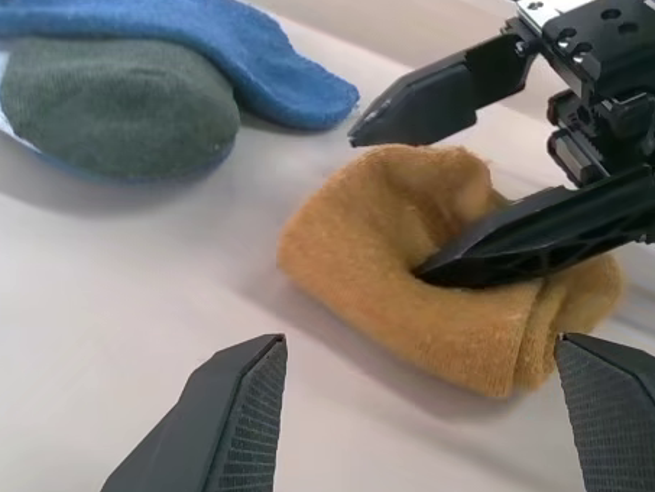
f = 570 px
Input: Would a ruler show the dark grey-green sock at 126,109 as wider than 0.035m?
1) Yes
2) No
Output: 1) Yes
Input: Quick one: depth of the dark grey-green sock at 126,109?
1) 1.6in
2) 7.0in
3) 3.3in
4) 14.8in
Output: 2) 7.0in
